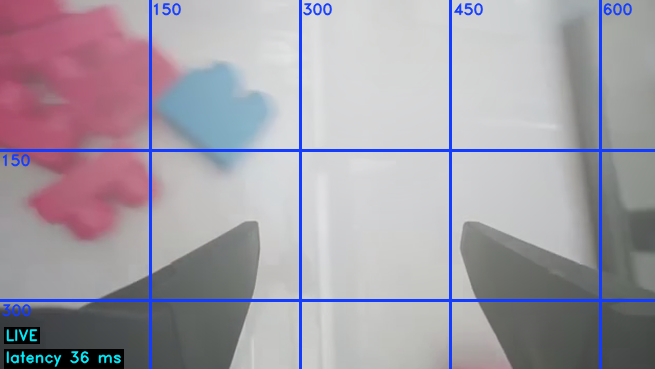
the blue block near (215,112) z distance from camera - 9.0 inches
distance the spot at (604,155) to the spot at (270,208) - 13.1 inches
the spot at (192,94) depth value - 8.9 inches
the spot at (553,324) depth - 2.7 inches
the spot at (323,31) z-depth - 11.7 inches
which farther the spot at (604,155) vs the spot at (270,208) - the spot at (604,155)
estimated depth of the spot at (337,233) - 10.5 inches
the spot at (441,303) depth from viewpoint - 10.9 inches
